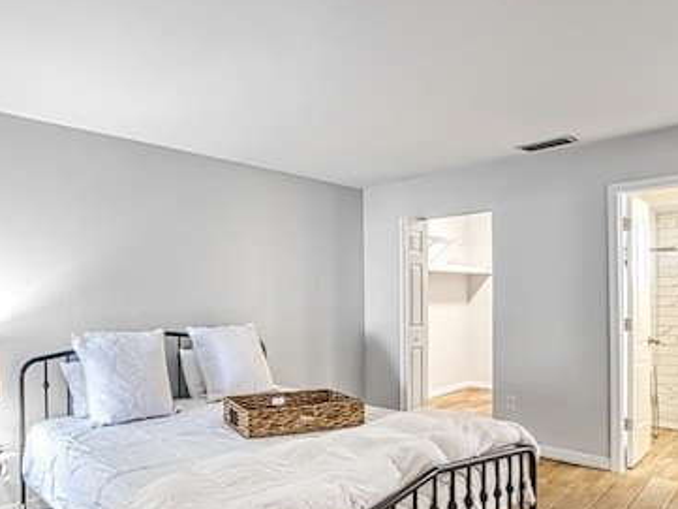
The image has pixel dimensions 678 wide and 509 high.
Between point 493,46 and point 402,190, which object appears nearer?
point 493,46

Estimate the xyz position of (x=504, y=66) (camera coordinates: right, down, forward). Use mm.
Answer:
(796, -945, 2880)

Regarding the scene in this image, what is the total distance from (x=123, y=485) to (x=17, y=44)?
6.76ft

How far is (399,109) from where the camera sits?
3.41 m

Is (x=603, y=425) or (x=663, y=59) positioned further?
(x=603, y=425)

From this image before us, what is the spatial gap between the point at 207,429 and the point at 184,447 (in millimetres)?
361

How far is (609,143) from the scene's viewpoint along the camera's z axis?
4415 mm

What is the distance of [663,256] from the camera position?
589 centimetres

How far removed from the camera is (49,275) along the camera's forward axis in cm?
302

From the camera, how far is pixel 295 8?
7.02 ft

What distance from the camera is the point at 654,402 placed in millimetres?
5690

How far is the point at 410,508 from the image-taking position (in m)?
2.00

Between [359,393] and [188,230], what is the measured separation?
110 inches

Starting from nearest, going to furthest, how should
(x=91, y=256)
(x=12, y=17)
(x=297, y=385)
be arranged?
(x=12, y=17), (x=91, y=256), (x=297, y=385)

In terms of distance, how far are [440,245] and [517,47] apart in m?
4.60

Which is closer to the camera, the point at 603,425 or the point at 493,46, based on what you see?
the point at 493,46

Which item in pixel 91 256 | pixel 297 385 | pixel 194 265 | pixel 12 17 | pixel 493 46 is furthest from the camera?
pixel 297 385

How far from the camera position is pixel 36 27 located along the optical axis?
2.03m

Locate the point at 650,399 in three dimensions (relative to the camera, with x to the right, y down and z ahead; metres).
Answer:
(2.83, 1.40, 5.24)

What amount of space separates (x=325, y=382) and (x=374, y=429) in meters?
2.76

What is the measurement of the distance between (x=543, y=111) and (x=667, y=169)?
119cm

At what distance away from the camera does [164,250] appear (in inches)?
148

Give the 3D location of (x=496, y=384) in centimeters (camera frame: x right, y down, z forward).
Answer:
(138, 121, 483)
